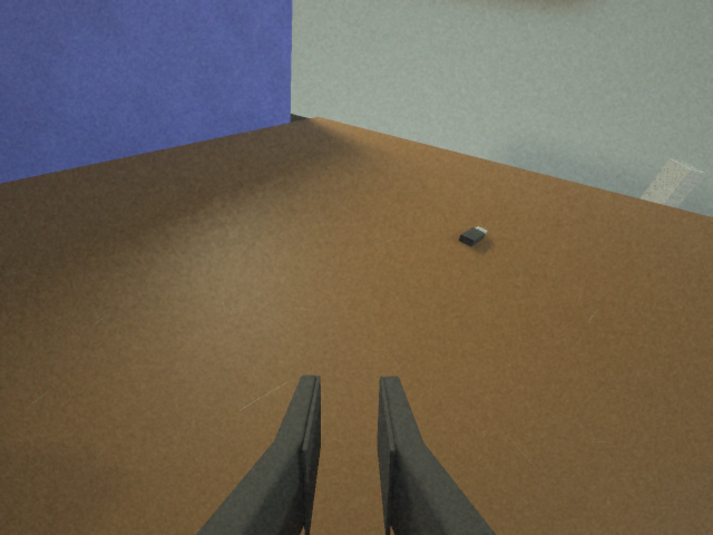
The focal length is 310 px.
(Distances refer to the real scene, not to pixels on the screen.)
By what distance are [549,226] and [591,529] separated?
1.145 feet

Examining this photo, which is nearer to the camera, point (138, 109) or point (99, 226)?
point (99, 226)

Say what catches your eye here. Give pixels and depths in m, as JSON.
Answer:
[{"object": "plug", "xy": [472, 235], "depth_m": 0.326}]

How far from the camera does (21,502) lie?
0.11m

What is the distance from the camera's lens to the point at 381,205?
14.76 inches

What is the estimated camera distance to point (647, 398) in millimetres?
194

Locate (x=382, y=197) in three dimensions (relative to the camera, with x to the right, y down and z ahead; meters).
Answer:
(0.034, -0.090, 0.395)

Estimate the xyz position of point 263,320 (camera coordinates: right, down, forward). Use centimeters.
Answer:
(-6.1, 3.4, 19.9)

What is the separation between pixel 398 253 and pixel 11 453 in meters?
0.26

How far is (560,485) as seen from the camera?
0.14 meters

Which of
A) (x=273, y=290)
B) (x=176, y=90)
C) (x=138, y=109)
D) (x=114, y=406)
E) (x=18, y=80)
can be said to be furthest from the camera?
(x=176, y=90)

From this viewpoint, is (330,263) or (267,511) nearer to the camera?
(267,511)

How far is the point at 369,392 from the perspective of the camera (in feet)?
0.55

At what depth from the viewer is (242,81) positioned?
2.009 ft

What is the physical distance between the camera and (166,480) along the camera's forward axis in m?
0.12

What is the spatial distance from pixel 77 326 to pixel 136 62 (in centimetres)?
43.9

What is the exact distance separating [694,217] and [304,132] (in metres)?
0.71

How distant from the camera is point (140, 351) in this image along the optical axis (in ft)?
0.55
